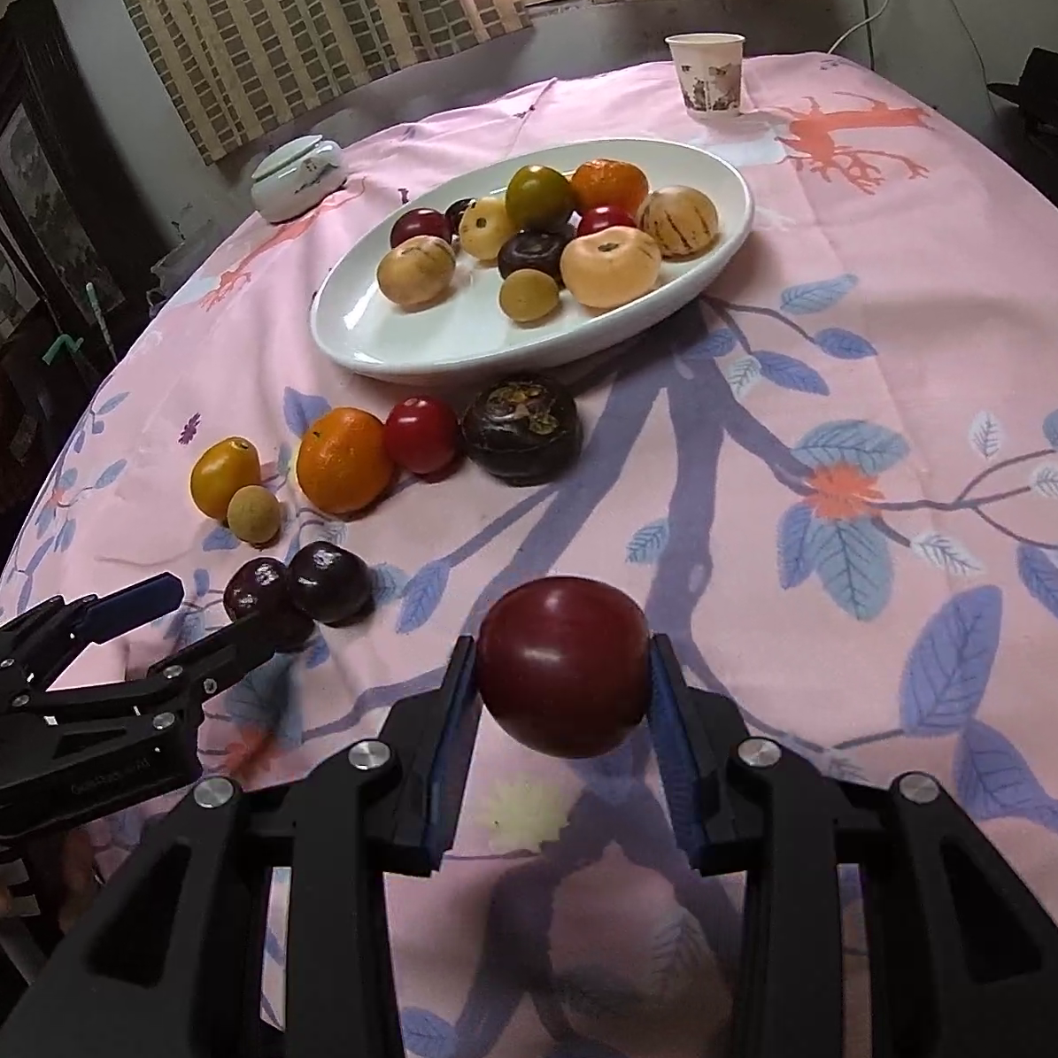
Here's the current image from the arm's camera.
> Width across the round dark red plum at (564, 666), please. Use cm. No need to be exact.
Maybe 4 cm.
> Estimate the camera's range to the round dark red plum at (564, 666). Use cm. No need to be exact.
I'd say 10 cm.
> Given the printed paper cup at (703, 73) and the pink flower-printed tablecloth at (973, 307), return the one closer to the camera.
That would be the pink flower-printed tablecloth.
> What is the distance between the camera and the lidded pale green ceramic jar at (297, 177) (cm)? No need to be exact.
That's 52 cm.
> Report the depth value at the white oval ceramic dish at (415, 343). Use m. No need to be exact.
The depth is 0.27 m.
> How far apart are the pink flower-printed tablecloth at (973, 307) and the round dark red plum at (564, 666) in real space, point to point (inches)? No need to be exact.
That's roughly 9 in.
